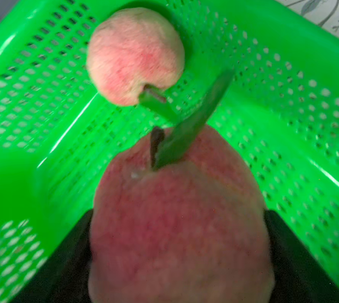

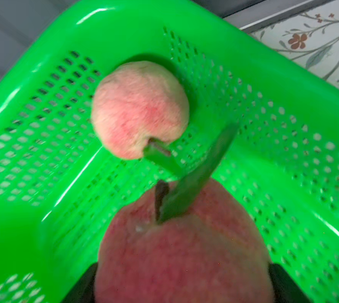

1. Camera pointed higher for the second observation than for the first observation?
yes
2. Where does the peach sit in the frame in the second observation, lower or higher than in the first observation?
lower
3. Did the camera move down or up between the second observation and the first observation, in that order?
down
